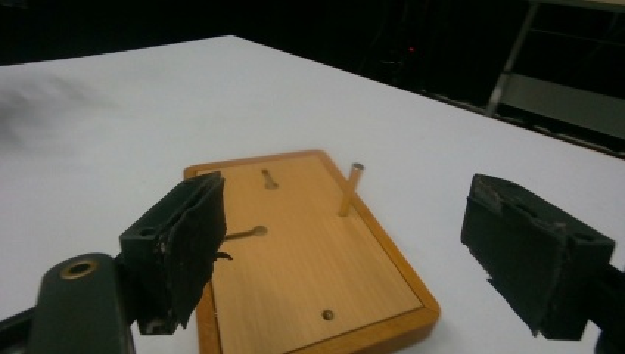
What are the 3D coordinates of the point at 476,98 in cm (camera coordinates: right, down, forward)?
(88.7, -42.2, 171.5)

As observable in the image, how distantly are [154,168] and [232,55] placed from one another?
36.7 cm

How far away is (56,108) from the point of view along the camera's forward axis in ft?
1.189

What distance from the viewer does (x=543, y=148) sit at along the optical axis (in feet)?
1.233

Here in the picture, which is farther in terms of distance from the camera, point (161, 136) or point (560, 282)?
point (161, 136)

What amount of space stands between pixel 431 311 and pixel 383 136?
234mm

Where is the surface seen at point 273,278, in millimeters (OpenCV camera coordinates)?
(-21, 56, 175)

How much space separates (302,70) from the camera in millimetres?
541

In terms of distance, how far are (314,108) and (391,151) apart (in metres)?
0.127

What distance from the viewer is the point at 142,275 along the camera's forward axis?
6.5 cm

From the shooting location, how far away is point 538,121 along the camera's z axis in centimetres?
172.7

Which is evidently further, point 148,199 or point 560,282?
point 148,199

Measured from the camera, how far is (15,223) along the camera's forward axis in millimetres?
220

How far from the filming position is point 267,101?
42.6 cm

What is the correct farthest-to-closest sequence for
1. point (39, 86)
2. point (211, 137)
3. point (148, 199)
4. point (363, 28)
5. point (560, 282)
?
point (363, 28) → point (39, 86) → point (211, 137) → point (148, 199) → point (560, 282)

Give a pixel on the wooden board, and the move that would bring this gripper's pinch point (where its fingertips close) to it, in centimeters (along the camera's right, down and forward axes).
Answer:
[308, 250], offset (-1.1, 3.8, 8.1)

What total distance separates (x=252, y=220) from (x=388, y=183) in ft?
0.454

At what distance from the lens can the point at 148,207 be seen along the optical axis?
24.4cm
